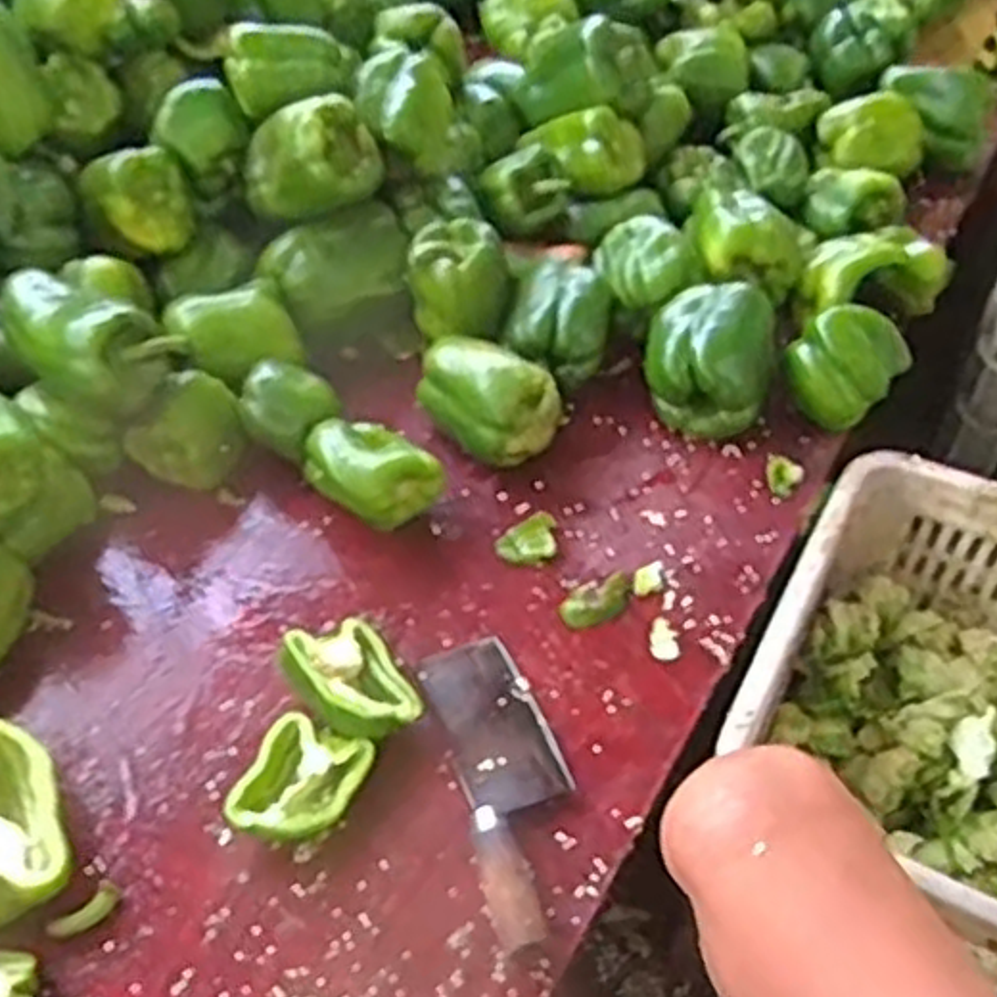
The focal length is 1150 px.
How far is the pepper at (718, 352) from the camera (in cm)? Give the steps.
Edges: (712, 284), (712, 442)
Actual size ≈ 12.1 cm
Size in pixels = 442 − 284 = 158 px
Depth = focal length × actual size / size in pixels = 1150 × 12.1 / 158 = 88.1 cm
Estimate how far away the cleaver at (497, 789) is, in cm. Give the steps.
Edges: (454, 648), (541, 946)
Actual size ≈ 18.9 cm
Size in pixels = √((541 − 454)² + (946 − 648)²) = 310 px
Depth = focal length × actual size / size in pixels = 1150 × 18.9 / 310 = 70.1 cm
